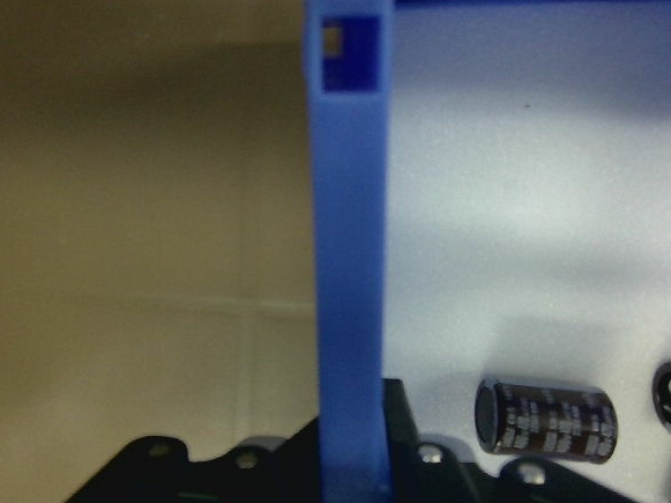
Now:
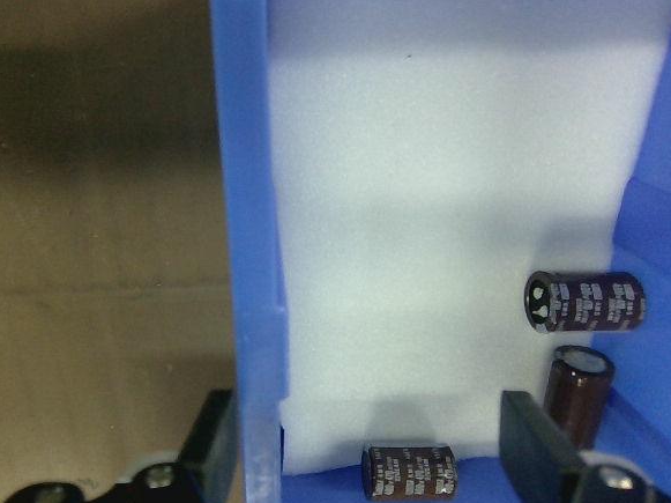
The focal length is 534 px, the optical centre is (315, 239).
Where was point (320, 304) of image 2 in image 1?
out of view
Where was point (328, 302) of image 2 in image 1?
out of view
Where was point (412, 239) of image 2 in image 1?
out of view
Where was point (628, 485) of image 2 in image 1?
on the gripper
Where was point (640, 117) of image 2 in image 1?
out of view
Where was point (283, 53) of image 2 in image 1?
out of view
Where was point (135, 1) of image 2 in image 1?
out of view
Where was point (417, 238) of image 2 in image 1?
out of view
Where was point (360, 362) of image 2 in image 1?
out of view
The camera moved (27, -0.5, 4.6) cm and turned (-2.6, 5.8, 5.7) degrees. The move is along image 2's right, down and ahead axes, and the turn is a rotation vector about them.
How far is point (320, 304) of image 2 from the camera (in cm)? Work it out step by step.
Match in image 1: out of view, so can't triangulate
Depth ~ 28.8 cm
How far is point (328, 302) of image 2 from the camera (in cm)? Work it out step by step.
Match in image 1: out of view, so can't triangulate
Depth ~ 28.7 cm
